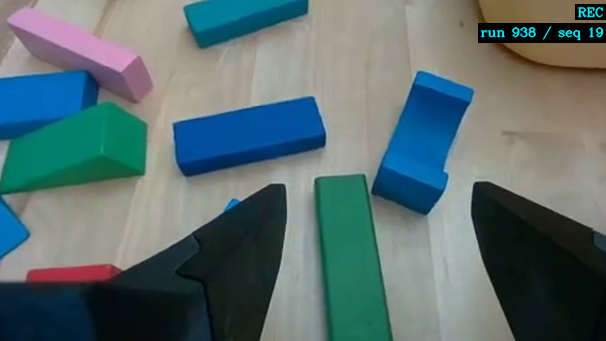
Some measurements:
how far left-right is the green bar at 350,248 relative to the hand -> 0.6 cm to the left, roughly.
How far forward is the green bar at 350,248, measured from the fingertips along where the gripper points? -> The green bar at 350,248 is 4.3 cm ahead.
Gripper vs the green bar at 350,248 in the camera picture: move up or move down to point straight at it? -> Nudge it down.
